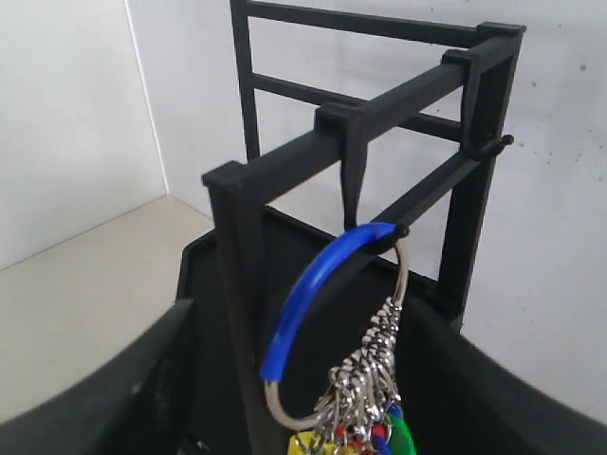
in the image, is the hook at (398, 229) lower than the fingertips No.
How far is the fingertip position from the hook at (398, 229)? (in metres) 0.074 m.
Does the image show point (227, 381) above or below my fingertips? Below.
